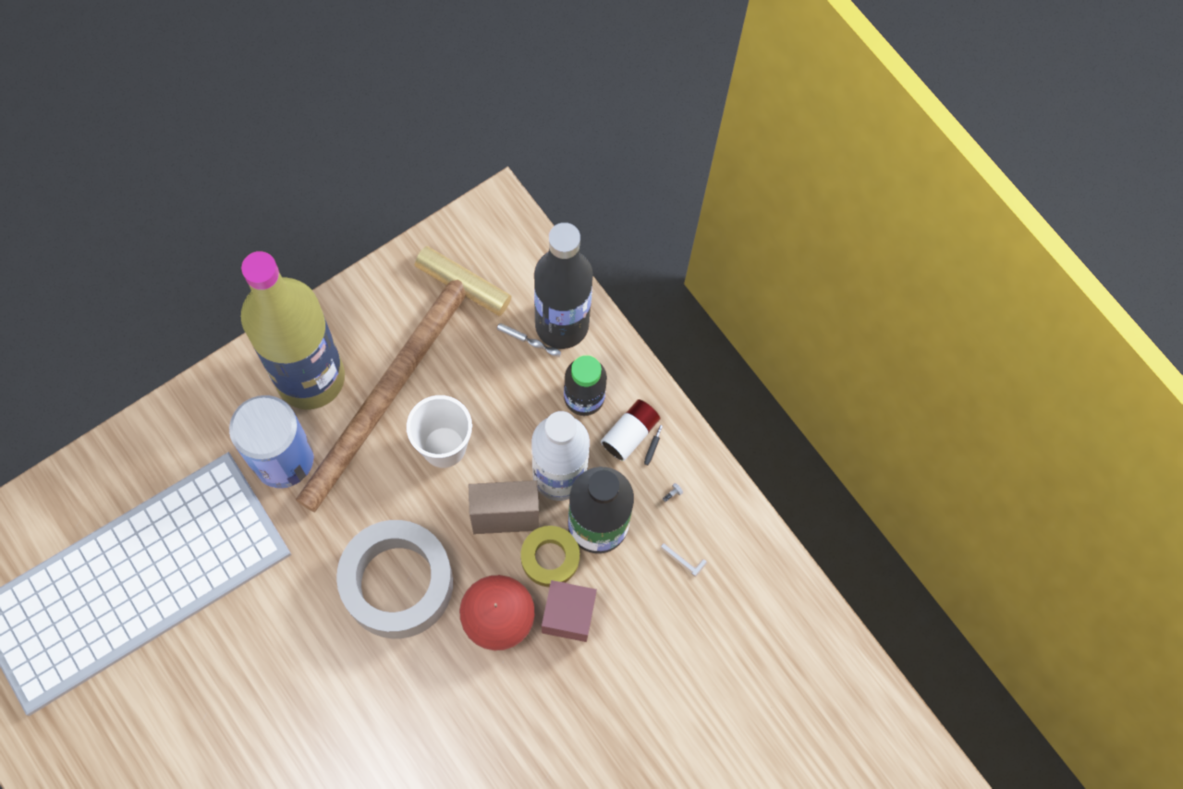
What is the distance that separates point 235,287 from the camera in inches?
101.35

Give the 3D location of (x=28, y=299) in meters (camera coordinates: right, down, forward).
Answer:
(-0.968, -0.163, 2.557)

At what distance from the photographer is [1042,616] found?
209.6cm

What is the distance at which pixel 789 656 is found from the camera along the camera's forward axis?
1.533 m

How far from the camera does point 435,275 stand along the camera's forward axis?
1.634 m

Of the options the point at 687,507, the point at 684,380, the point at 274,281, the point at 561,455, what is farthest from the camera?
the point at 684,380

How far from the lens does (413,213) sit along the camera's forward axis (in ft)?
8.621

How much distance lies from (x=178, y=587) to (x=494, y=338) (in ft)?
1.388

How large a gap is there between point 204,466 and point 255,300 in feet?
0.867

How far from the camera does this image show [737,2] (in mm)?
2782

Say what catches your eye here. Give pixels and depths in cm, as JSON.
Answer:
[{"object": "battery", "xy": [630, 430], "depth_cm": 157.0}]

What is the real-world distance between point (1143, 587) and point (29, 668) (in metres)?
1.257

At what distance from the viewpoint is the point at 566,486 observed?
1523 mm

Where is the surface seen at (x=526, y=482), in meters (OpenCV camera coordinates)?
(-0.065, 0.088, 1.490)

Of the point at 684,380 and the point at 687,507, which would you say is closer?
the point at 687,507

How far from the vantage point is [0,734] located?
58.49 inches

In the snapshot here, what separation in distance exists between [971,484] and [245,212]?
4.421 feet

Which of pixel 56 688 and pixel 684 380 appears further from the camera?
pixel 684 380
